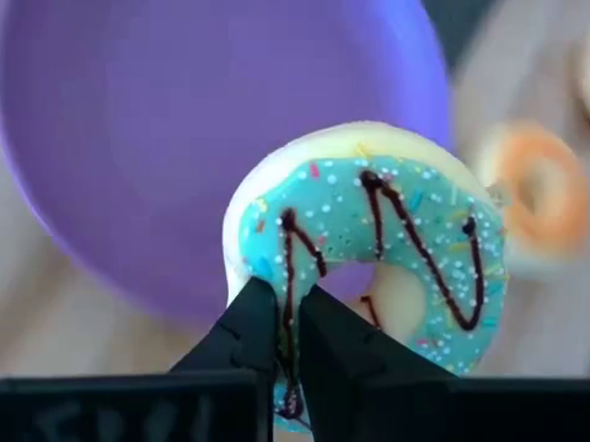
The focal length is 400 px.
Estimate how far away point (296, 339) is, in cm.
9.1
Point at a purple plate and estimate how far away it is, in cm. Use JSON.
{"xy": [154, 91], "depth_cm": 17.7}
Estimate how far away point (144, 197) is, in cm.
17.0
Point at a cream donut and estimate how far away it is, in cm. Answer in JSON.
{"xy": [361, 195], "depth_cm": 9.5}
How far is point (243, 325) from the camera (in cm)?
7.5
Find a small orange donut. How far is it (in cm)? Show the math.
Location: (527, 165)
Edges: (512, 124), (562, 263)
Size in the image = sqrt((562 - 512)**2 + (263 - 124)**2) = 148 px
Physical size ~ 8.4 cm
Depth = focal length * physical size / size in the image = 400 * 8.4 / 148 = 22.7 cm
